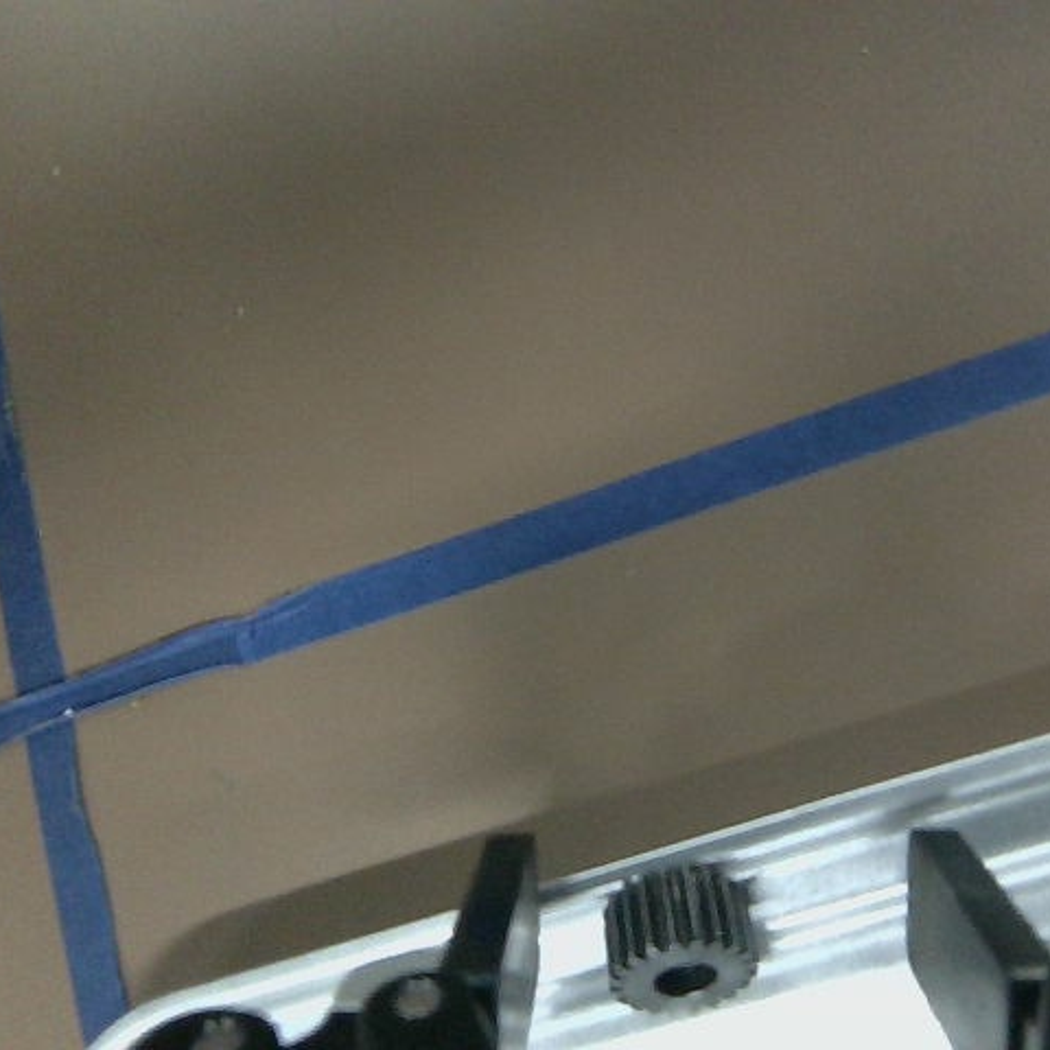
The estimated width of the small black toothed bearing gear at (679, 930) is 0.8 inches.
